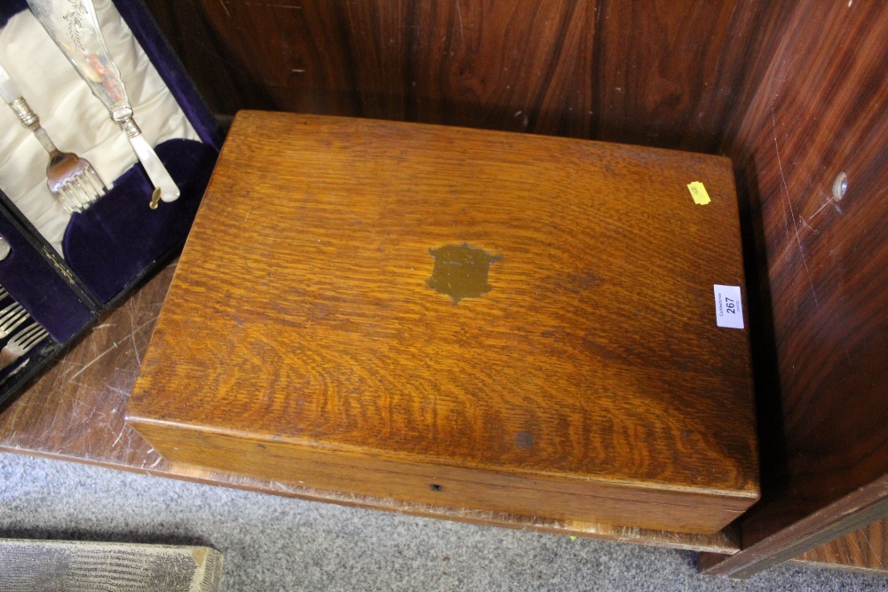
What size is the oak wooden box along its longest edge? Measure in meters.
0.450 metres
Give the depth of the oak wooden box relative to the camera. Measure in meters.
0.710 metres
